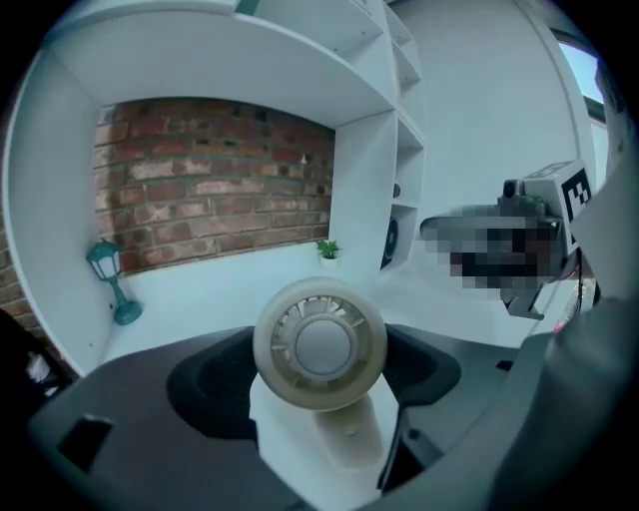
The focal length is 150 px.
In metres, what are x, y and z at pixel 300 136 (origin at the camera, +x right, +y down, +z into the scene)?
(-0.068, -0.445, 0.486)

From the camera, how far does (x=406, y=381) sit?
0.062 m

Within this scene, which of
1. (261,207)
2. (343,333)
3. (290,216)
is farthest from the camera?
(290,216)

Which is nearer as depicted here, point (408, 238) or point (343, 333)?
point (343, 333)

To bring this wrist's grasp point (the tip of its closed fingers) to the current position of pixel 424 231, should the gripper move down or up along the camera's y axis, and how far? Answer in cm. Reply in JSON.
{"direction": "up", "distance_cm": 7.6}

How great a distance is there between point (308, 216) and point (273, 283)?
32.7cm

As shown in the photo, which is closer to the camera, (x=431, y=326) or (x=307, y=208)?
(x=431, y=326)

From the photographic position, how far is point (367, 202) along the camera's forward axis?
439 millimetres

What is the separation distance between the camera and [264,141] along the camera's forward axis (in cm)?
41.9

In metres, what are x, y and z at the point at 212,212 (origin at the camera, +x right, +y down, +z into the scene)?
(-0.322, -0.127, 0.398)

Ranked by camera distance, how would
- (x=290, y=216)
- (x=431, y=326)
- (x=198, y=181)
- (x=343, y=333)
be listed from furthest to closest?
1. (x=290, y=216)
2. (x=198, y=181)
3. (x=431, y=326)
4. (x=343, y=333)

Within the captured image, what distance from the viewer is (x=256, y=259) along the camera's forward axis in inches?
17.73

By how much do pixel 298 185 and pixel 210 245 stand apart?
14.94 inches

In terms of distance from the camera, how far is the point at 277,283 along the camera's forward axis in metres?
0.439

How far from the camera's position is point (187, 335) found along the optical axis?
0.226 meters

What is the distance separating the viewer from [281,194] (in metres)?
0.523

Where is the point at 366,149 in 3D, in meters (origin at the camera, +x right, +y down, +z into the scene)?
(0.148, -0.319, 0.396)

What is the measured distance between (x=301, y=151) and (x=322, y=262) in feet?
1.421

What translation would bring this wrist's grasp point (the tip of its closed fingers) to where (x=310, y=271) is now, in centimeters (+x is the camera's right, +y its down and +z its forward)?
(-3.6, 1.0, 41.1)

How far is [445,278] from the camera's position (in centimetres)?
52.4

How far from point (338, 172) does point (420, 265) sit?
0.540m

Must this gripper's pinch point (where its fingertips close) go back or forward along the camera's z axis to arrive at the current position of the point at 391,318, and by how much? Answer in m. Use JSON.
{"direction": "forward", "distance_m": 0.223}

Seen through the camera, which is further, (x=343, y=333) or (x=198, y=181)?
(x=198, y=181)

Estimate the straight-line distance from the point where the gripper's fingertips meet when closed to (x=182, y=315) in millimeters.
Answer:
374

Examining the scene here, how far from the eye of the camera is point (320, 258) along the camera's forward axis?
540 millimetres

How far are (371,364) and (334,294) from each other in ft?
0.156

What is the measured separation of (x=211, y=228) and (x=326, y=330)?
488 millimetres
